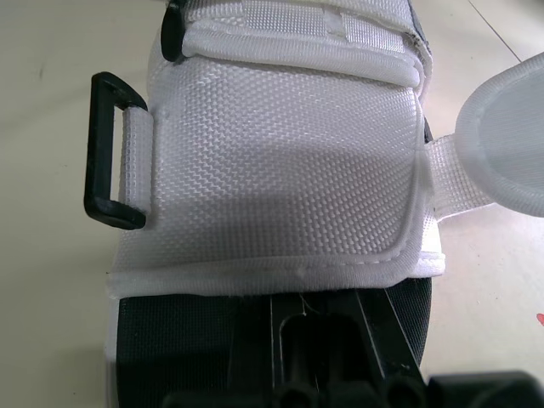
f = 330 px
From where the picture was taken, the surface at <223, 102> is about 3.2 in away.
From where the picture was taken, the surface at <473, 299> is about 7.5 in away.
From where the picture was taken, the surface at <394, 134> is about 3.5 in away.
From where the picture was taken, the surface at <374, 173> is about 3.2 in away.
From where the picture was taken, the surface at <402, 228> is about 3.0 in away.
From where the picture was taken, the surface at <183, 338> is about 3.3 in away.
